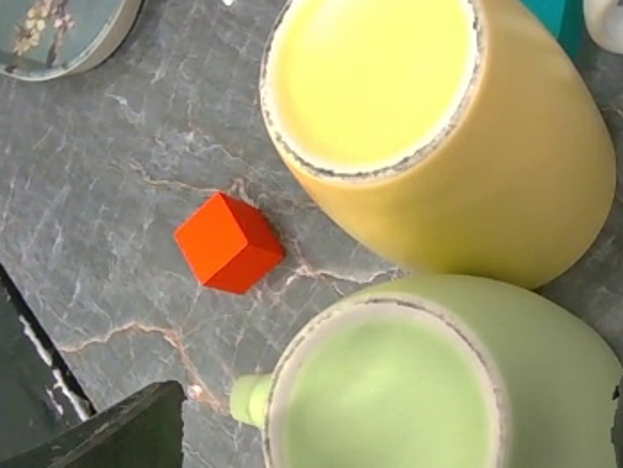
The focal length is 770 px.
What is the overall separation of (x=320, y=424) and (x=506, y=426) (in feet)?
0.13

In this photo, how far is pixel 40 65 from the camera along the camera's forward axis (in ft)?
1.26

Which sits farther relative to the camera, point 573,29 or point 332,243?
point 332,243

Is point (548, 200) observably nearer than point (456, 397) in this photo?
No

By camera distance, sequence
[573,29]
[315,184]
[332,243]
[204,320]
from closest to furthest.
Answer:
[315,184] < [573,29] < [332,243] < [204,320]

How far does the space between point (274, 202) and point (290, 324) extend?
1.91 inches

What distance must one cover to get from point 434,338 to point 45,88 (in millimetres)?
287

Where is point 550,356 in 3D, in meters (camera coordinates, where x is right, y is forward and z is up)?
(0.054, 0.168, -0.028)

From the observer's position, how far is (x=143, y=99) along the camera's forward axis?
0.35 metres

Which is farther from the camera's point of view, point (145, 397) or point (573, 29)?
point (573, 29)

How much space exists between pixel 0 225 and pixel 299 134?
0.25 m

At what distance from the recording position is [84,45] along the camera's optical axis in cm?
37.0

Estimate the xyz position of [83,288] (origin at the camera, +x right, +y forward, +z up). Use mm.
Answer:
(-98, 348, -25)

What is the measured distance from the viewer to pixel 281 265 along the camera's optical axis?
11.77 inches

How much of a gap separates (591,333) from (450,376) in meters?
0.08

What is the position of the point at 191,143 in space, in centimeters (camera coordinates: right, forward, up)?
(-4.8, 33.3, 3.6)

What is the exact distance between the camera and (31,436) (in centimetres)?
34.4

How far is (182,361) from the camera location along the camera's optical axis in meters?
0.31

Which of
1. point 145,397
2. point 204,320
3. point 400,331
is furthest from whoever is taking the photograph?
point 204,320

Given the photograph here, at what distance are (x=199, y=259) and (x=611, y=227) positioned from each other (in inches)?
5.71

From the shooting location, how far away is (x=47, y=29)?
384 mm

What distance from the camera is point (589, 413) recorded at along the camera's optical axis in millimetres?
176

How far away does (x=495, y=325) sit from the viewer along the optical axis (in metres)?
0.16
